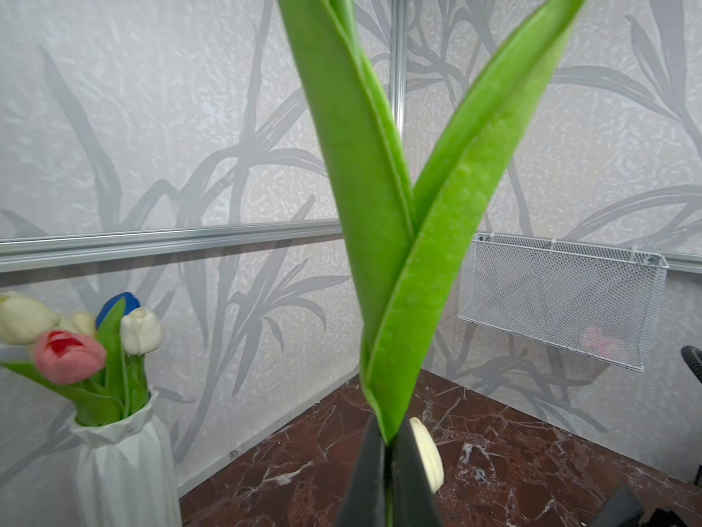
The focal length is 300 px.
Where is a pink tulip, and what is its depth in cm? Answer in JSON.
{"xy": [69, 355], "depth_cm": 20.5}
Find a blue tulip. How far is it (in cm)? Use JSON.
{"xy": [130, 302], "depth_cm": 31.5}
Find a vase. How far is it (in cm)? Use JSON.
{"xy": [125, 480], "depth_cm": 29.7}
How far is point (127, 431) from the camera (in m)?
0.297
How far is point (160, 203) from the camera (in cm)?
43.4
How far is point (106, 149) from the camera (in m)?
0.378
